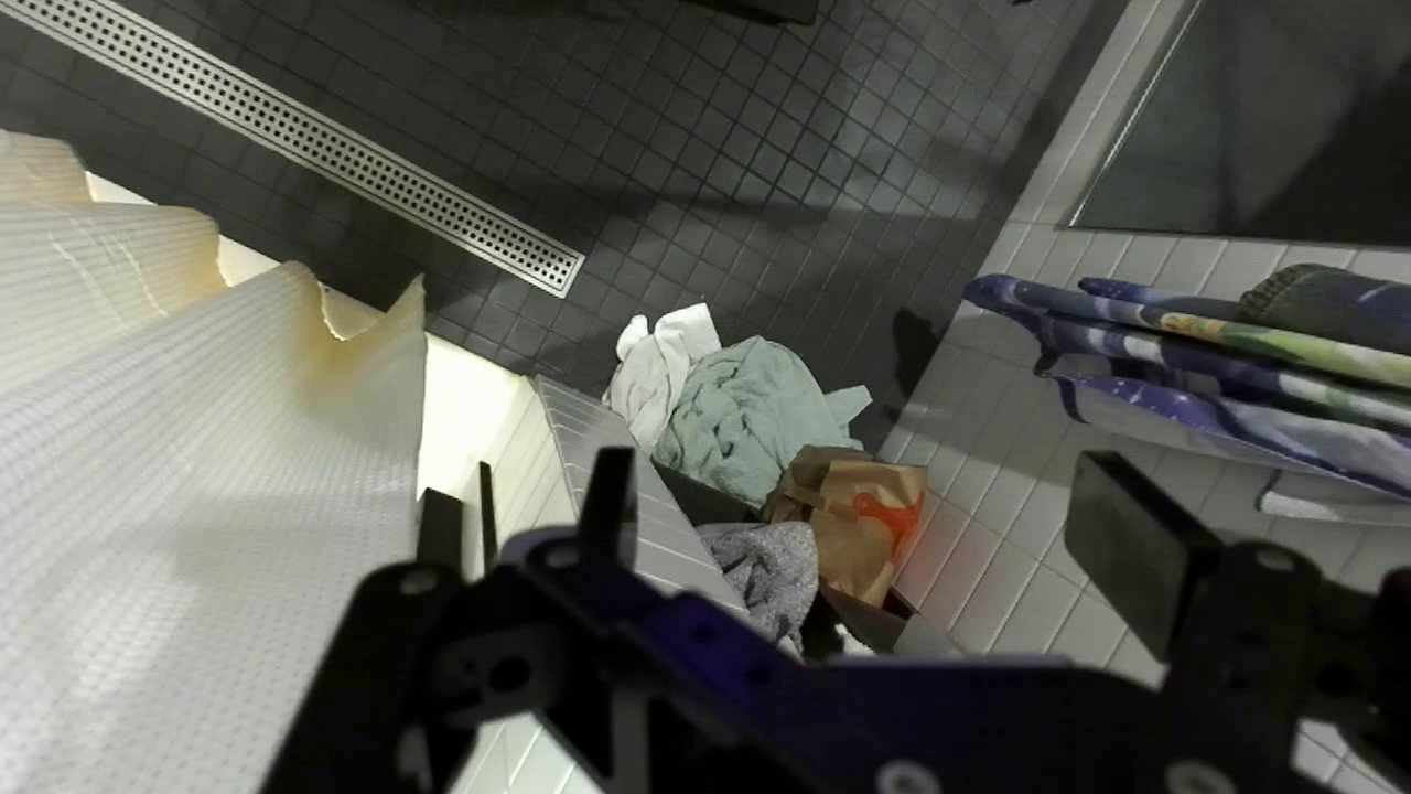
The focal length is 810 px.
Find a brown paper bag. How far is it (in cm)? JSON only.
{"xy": [854, 494], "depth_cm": 112.7}
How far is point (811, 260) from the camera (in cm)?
134.3
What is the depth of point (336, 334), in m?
1.148
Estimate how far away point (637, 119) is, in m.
1.198
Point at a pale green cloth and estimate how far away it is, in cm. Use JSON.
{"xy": [756, 409], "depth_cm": 128.1}
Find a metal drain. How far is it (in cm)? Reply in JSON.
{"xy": [448, 213], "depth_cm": 115.4}
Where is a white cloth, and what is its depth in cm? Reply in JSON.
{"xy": [658, 354], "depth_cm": 126.4}
